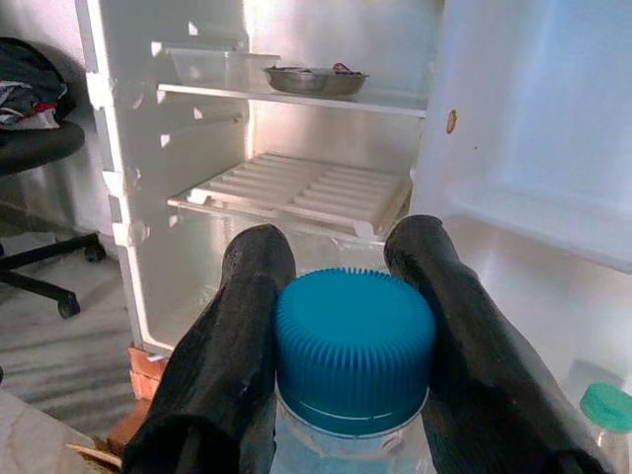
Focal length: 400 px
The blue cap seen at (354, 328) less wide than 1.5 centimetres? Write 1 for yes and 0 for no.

0

